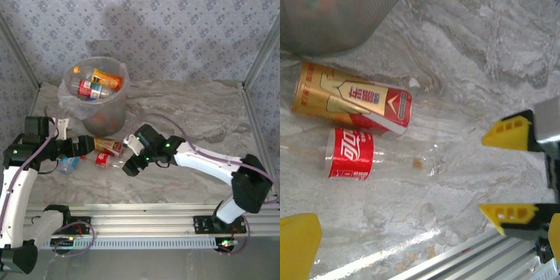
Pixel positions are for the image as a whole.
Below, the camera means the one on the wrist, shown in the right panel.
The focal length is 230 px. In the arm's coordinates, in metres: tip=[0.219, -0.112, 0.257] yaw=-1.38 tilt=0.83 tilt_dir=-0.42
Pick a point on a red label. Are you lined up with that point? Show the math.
Red label: pixel (349, 154)
Going straight down, the gripper lands at: (334, 199)
Error right in the picture ≈ 0.002 m
Error up in the picture ≈ 0.053 m
Picture right, in the arm's axes = (cos(yaw), sin(yaw)) = (cos(-1.38), sin(-1.38)) = (0.190, -0.982)
Picture up, in the arm's axes = (-sin(yaw), cos(yaw)) = (0.982, 0.190)
Move = error right × picture right + error up × picture up = 0.002 × (0.190, -0.982) + 0.053 × (0.982, 0.190) = (0.052, 0.008) m
Goal = tip + move = (0.219, -0.112) + (0.052, 0.008) = (0.271, -0.104) m
Distance to move = √(0.052² + 0.008²) = 0.053 m
Lined up (within 0.02 m)? 0.053 ≥ 0.02, so no
